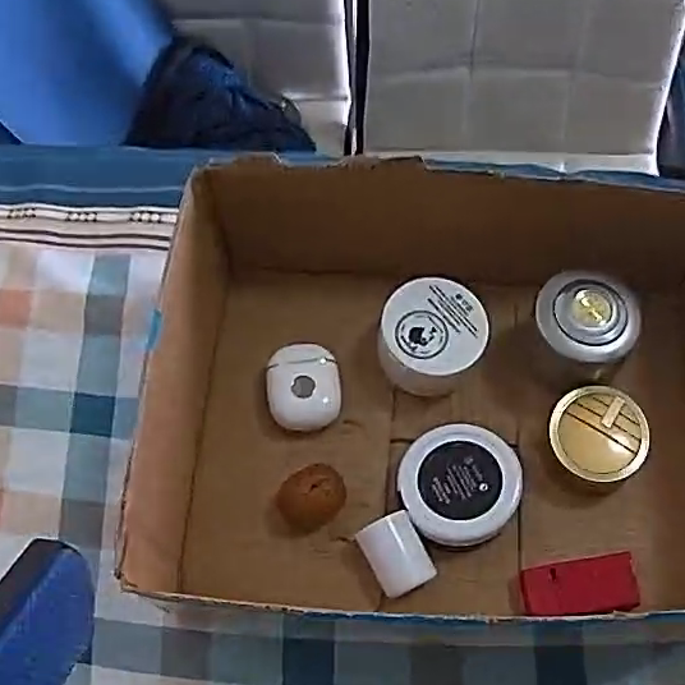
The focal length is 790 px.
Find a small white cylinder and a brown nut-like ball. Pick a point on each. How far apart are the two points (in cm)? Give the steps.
Small white cylinder: pixel (395, 556), depth ≈ 42.2 cm
Brown nut-like ball: pixel (309, 496), depth ≈ 43.5 cm
Gap in the image plane ≈ 5.8 cm
Depth gap = 43.5 − 42.2 = 1.3 cm
Distance = √(gap in the image plane² + depth gap²) = √(5.8² + 1.3²) = 5.9 cm
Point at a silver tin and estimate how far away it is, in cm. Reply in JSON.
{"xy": [587, 317], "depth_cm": 46.9}
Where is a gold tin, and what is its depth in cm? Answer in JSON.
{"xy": [600, 435], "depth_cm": 46.1}
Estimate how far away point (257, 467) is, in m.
0.471
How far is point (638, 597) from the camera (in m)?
0.428
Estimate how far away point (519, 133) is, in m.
1.004
